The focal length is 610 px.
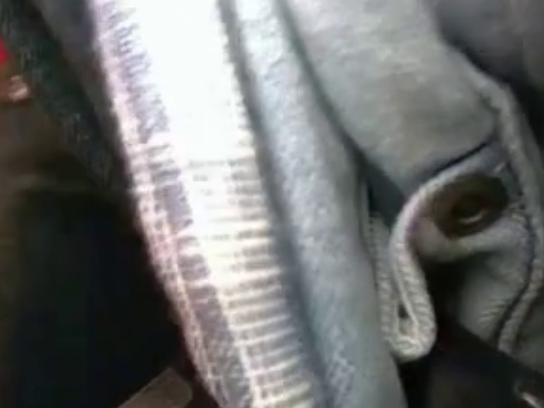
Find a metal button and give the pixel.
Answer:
[473,206]

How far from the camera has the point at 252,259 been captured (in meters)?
0.07

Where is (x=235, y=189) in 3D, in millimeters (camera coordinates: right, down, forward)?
(-4, -2, 71)

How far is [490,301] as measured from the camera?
91mm

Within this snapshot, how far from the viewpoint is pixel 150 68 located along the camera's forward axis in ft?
0.23

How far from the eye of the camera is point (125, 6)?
2.73 inches

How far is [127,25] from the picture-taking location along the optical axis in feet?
0.23

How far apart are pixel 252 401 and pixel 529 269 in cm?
4.8

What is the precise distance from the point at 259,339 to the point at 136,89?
0.03 metres

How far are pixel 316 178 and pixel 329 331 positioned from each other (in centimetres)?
1.8

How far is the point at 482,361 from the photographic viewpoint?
0.250 feet

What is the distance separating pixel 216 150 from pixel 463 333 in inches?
1.73

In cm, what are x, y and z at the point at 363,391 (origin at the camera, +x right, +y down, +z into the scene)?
(1.1, 2.3, 7.4)

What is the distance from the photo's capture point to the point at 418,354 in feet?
0.27

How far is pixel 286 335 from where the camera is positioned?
0.234 feet
